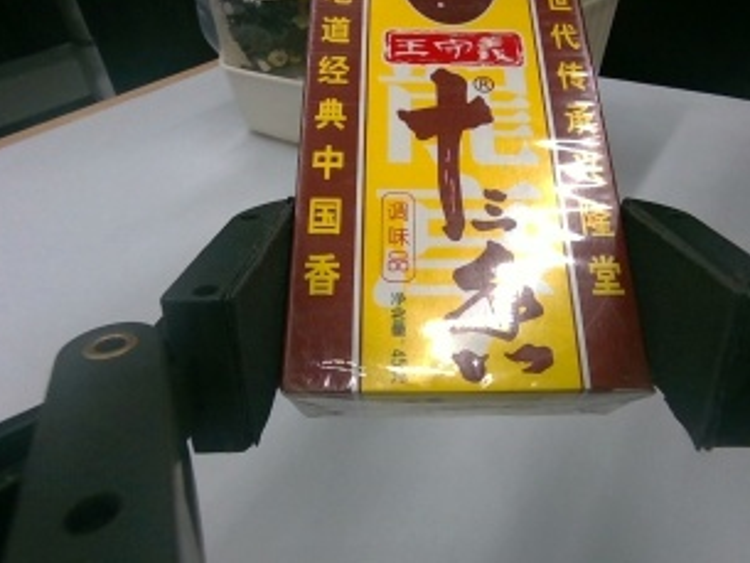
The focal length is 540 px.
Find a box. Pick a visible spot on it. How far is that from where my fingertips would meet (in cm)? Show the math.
Where the fingertips would meet: at (448, 245), depth ≈ 10.8 cm
Box: at (463, 195), depth ≈ 8.8 cm
Ahead = object depth - fingertip depth = 8.8 - 10.8 = -2.0 cm
Right of the fingertips ≈ 0.2 cm
Down from the fingertips ≈ -0.7 cm
Straight-line distance = sqrt(ahead^2 + right^2 + down^2) = sqrt((-2.0)^2 + 0.2^2 + (-0.7)^2) = 2.1 cm
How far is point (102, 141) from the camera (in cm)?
38.2
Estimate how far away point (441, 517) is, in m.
0.16
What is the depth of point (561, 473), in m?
0.17
